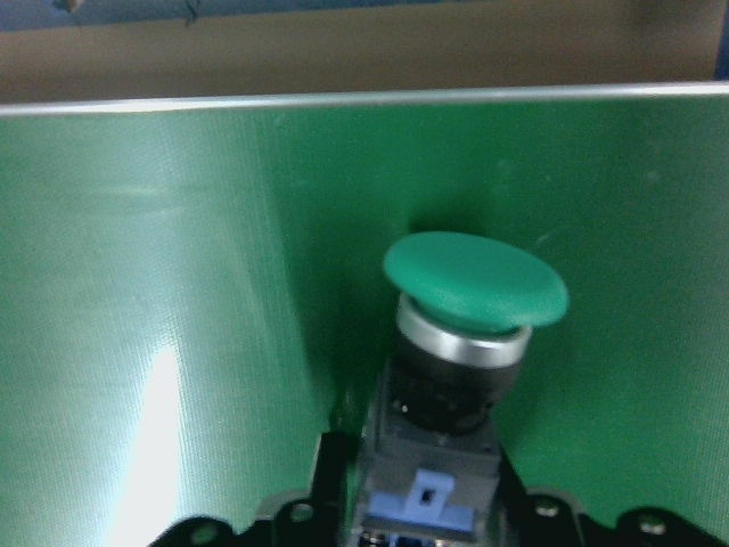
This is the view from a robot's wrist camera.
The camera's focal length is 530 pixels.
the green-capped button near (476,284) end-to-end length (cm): 4.1
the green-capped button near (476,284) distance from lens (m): 0.111
